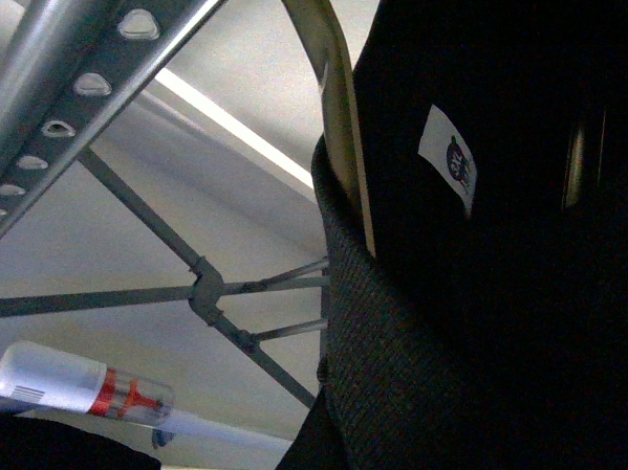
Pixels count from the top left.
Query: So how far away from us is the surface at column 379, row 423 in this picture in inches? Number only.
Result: 2.4
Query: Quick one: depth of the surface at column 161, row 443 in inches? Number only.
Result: 37.9
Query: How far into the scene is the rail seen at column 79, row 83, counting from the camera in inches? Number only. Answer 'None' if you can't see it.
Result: 8.8
